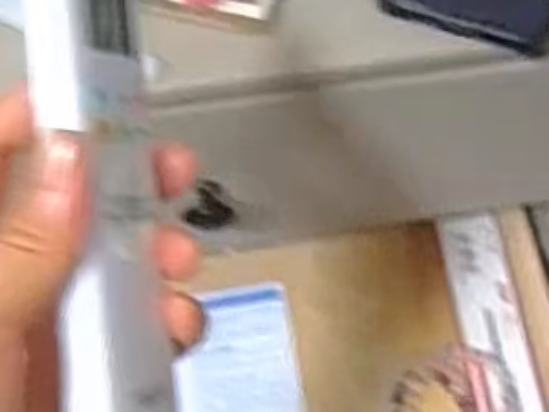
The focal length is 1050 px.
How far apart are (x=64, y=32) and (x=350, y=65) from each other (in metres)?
0.20

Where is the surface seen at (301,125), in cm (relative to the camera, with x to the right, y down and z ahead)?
(1.4, -4.3, 55.8)

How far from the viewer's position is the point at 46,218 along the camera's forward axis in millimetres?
259

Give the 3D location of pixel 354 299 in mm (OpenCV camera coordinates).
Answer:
(52, 61, 684)

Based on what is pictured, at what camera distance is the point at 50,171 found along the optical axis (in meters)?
0.26

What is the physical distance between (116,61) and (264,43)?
0.17 m

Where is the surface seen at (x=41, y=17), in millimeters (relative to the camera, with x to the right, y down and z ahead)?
(-59, -48, 272)

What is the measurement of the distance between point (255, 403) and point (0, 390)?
411 mm

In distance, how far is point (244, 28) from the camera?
449 mm

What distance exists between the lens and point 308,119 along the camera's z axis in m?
0.56

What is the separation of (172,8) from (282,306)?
0.28 meters

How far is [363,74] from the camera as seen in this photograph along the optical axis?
45.0 cm

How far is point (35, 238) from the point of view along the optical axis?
0.846 ft

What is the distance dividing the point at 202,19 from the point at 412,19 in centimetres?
9.0

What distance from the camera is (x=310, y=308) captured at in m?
0.68

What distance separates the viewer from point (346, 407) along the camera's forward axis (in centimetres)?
64.8

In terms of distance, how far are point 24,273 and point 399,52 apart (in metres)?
0.24

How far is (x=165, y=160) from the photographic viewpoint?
0.30m
